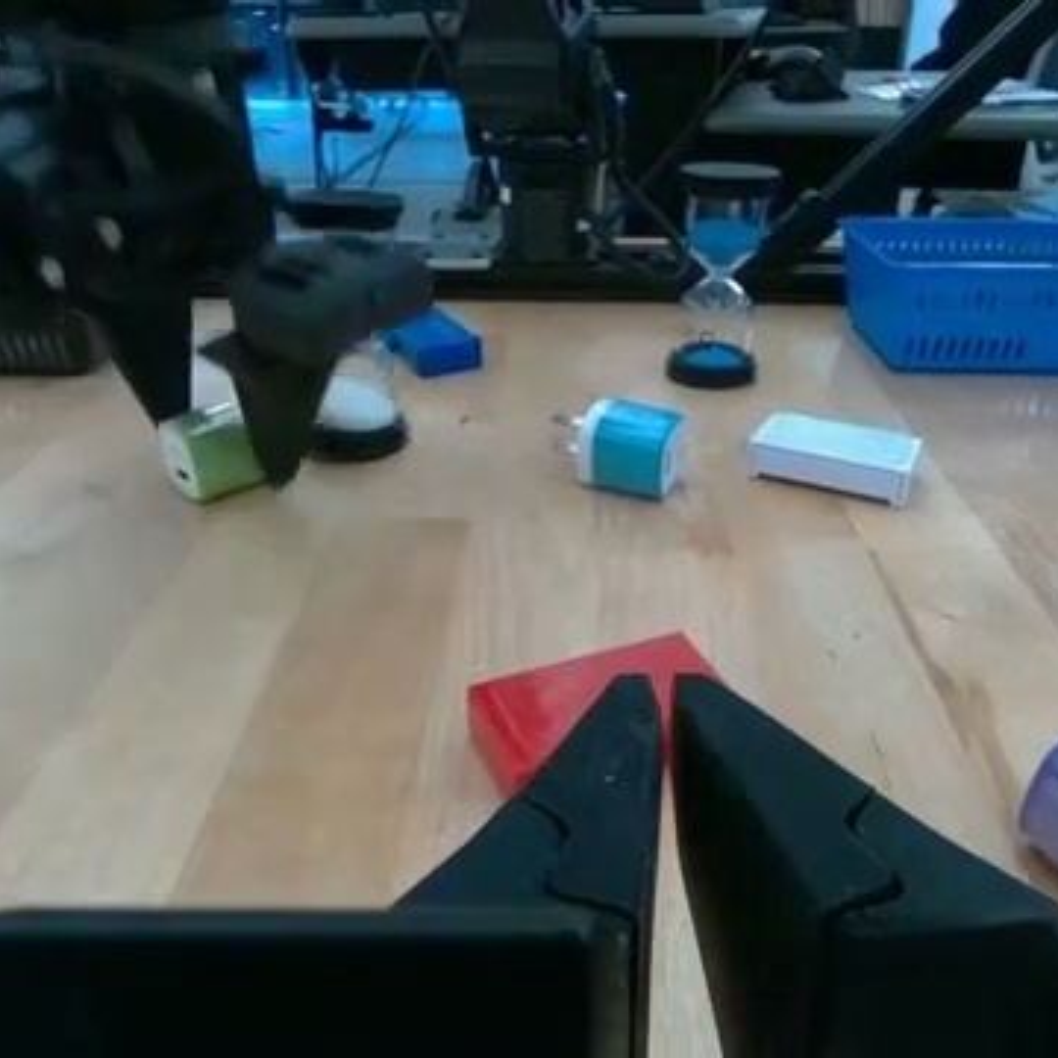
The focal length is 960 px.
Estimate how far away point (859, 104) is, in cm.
94.1
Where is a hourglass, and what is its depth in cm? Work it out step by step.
Location: (724, 186)
Edge pixels: (714, 385), (731, 162)
Size in pixels = sqrt((731 - 714)^2 + (385 - 162)^2) = 224 px
True size: about 10.1 cm
Depth = focal length * true size / size in pixels = 960 * 10.1 / 224 = 43.3 cm
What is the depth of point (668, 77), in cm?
88.5
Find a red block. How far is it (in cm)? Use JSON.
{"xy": [530, 703], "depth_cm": 23.4}
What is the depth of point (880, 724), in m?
0.251
